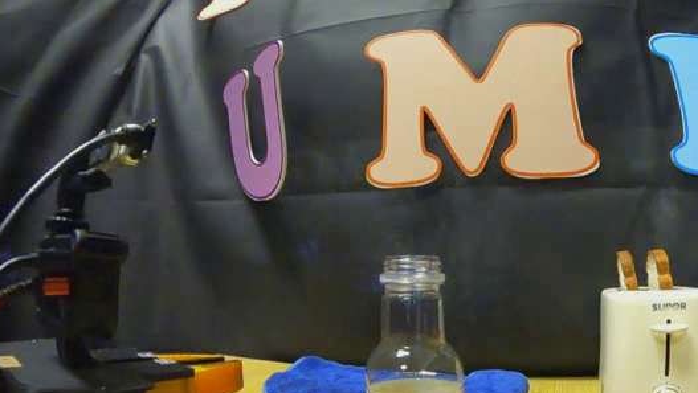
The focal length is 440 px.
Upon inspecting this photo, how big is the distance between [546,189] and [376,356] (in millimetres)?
502

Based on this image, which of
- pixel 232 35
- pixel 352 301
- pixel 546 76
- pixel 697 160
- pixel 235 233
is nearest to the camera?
pixel 697 160

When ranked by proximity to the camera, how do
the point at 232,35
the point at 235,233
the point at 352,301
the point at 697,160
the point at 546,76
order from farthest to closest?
the point at 232,35, the point at 235,233, the point at 352,301, the point at 546,76, the point at 697,160

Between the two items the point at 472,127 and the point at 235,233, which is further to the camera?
the point at 235,233

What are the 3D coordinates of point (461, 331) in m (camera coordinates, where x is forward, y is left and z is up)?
(0.670, -0.187, -0.261)

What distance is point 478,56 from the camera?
0.731 meters

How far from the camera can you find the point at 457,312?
674mm

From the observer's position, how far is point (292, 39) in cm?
93.1

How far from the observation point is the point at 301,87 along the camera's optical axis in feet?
2.883

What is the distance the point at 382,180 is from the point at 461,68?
0.902 ft

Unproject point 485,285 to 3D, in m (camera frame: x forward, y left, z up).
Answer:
(0.657, -0.223, -0.165)

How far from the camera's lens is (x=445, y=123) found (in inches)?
28.59

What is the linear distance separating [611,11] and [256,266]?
3.004ft

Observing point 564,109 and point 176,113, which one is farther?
point 176,113

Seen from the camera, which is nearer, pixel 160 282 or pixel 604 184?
pixel 604 184

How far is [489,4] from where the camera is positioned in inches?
29.70

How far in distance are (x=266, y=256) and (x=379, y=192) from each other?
283mm

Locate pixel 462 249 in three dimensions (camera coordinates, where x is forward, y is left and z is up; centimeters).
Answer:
(68.2, -18.9, -9.9)

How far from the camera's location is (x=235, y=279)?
0.894m

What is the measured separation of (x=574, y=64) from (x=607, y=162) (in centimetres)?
21.8

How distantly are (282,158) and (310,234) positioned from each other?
0.610 feet

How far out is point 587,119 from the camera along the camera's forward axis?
2.041ft

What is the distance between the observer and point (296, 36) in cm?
92.8
